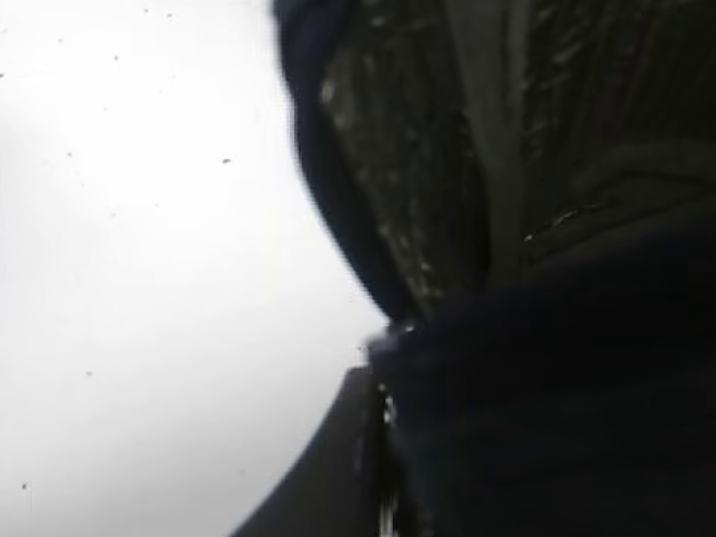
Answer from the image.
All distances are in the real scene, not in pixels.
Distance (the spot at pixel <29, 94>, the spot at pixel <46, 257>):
88 millimeters
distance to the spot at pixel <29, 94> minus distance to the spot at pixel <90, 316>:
69 millimeters
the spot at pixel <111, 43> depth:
312 millimeters
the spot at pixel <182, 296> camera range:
234 millimeters
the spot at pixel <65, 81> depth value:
308 millimeters
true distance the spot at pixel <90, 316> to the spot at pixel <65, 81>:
118 millimeters
